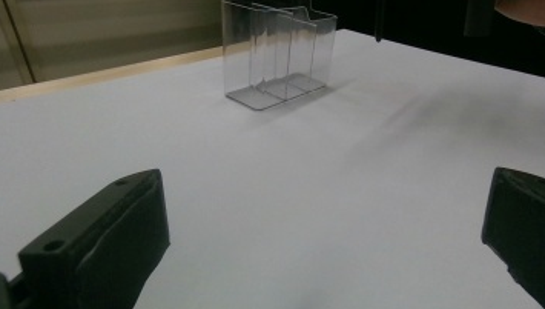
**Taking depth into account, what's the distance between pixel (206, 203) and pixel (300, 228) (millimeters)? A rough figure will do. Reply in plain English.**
The distance is about 67 mm.

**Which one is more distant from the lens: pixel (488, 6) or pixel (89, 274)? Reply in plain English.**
Pixel (488, 6) sits farther back.

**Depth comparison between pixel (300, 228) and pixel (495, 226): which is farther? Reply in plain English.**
Farther: pixel (300, 228)

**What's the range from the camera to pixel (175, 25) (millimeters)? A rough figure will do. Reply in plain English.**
It's about 1657 mm away.

